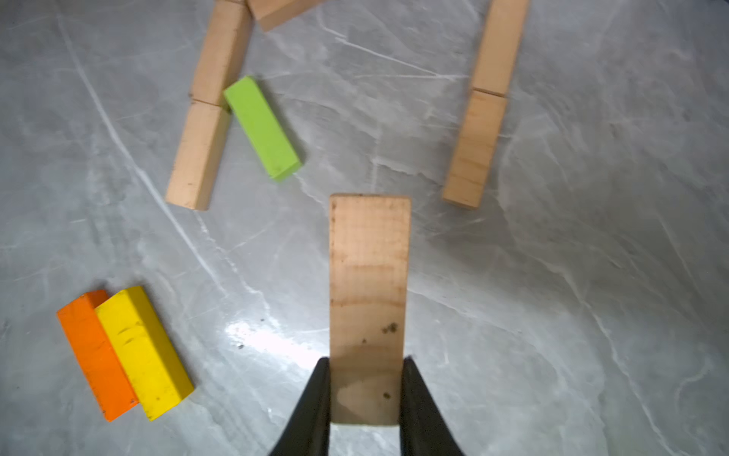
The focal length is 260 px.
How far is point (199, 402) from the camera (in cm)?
20.1
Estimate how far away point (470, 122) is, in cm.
18.2
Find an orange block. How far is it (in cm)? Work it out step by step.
Position in the image: (87, 338)
Edge pixels: (79, 297), (128, 409)
Span in the image = sqrt((128 - 79)^2 + (409 - 297)^2) = 122 px
Real span: about 8.7 cm
Depth = focal length * real span / span in the image = 260 * 8.7 / 122 = 18.5 cm
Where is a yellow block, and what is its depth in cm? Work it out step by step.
Position in the image: (160, 382)
Edge pixels: (115, 294), (173, 406)
Span in the image = sqrt((173 - 115)^2 + (406 - 294)^2) = 126 px
Real span: about 8.9 cm
Depth = focal length * real span / span in the image = 260 * 8.9 / 126 = 18.4 cm
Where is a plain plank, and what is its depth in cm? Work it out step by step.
Position in the image: (499, 41)
Edge pixels: (482, 39), (518, 48)
Span in the image = sqrt((518 - 482)^2 + (48 - 39)^2) = 37 px
Real span: about 2.6 cm
Depth = focal length * real span / span in the image = 260 * 2.6 / 37 = 18.3 cm
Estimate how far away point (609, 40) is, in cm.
19.1
